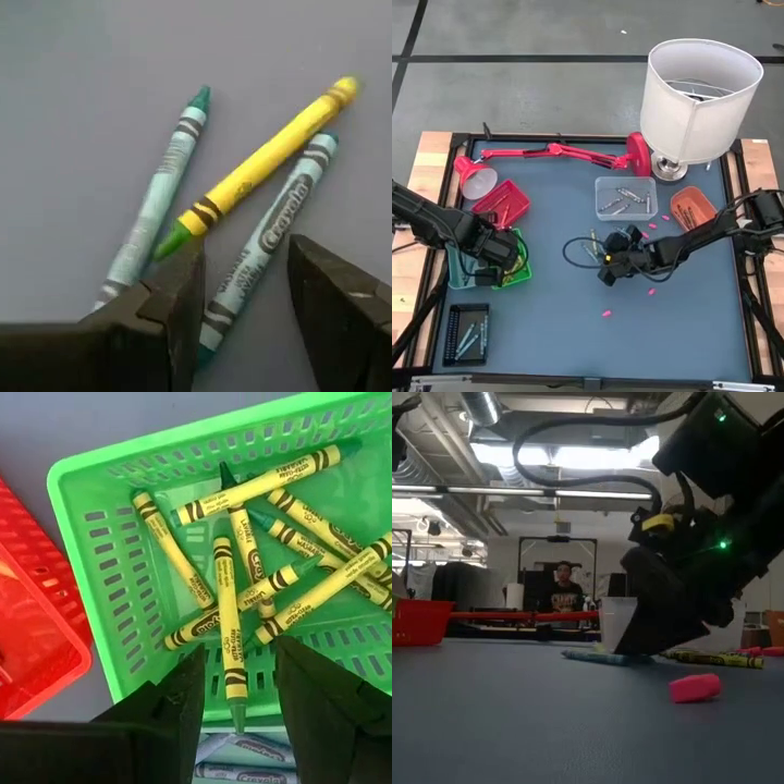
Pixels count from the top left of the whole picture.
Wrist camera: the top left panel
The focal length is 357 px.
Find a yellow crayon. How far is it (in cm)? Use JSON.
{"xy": [257, 163], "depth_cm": 11.6}
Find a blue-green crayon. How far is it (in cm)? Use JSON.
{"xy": [266, 231], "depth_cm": 10.9}
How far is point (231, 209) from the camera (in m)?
0.119
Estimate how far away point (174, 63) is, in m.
0.149
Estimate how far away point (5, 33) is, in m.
0.164
